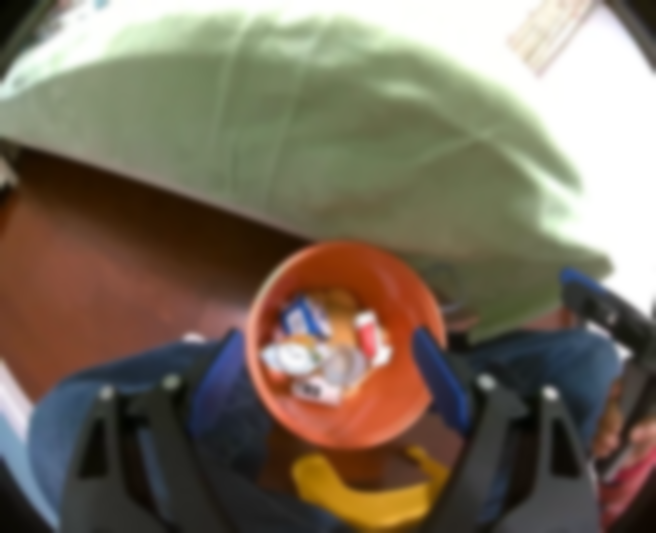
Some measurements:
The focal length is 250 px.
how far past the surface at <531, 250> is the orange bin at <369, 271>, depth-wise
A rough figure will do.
149 millimetres.
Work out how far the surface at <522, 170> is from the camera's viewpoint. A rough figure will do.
149 millimetres.
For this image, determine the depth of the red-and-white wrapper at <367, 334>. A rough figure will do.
372 millimetres.
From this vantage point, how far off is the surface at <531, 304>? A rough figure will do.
268 millimetres.
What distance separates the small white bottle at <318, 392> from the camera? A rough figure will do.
355 millimetres.
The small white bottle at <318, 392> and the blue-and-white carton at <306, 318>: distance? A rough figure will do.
119 millimetres.
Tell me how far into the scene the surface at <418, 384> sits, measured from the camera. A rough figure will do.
291 millimetres.
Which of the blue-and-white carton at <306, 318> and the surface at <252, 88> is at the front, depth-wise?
The surface at <252, 88>.
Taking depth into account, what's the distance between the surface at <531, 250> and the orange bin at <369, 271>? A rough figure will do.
213 millimetres.
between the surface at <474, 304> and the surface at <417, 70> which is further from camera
The surface at <474, 304>.
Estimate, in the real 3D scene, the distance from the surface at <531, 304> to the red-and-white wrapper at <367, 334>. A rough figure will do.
255 millimetres.
